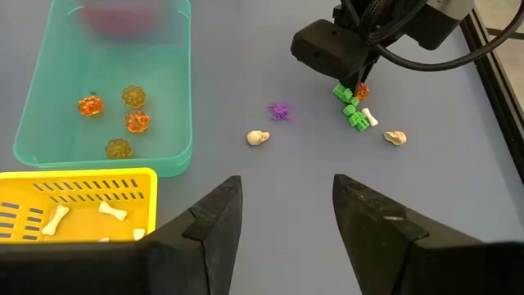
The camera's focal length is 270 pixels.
my fingertips and the teal bin at x=92, y=61, less than 5.1 inches apart?
no
Distance between end-effector fingertips and the purple spider at x=279, y=109 in inches?
8.3 inches
Left or right of the gripper: the white bone at x=50, y=229?
left
How far left or right should I steer the arm to line up with the yellow basket at x=33, y=191 in inches?
left: 7.5 inches
How far past the fingertips, in the pointing direction, is the yellow basket at x=33, y=191 in inches?
3.4 inches
